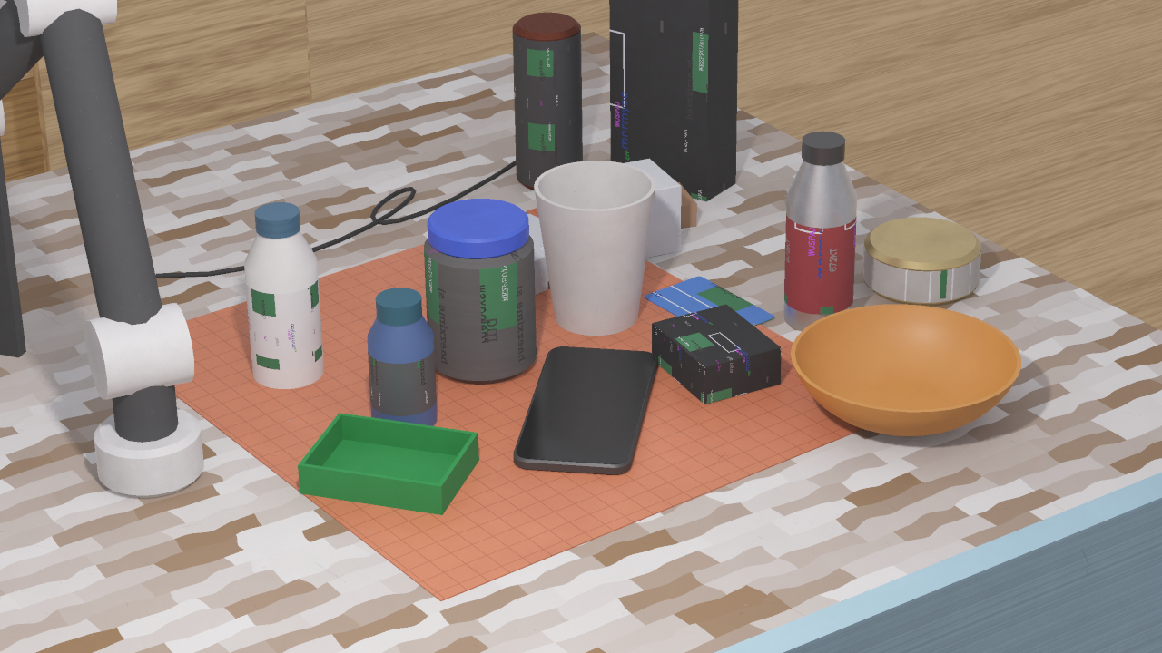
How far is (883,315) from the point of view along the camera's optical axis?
186.0 cm

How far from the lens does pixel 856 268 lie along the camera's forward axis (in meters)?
2.01

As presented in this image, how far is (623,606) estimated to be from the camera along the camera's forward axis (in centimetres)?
160.8

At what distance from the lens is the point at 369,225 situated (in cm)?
207.6

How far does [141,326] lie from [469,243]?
23.5 centimetres

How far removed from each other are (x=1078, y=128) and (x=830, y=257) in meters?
2.47

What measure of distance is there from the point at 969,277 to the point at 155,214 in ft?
2.08

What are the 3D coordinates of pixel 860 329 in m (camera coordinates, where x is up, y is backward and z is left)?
(-0.002, -1.856, -0.192)

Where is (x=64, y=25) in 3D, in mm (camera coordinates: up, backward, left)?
(188, -1688, 322)

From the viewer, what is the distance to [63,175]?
217.5cm

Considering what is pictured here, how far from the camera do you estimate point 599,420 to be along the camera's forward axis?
1.79 metres

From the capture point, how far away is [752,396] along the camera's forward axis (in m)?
1.83

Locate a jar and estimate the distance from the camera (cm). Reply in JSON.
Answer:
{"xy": [480, 290], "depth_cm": 181.3}

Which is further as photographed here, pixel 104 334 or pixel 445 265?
pixel 445 265

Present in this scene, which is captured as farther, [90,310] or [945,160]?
[945,160]

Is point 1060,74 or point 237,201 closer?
point 237,201

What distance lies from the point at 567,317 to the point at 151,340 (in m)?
0.34

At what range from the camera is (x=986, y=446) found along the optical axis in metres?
1.77
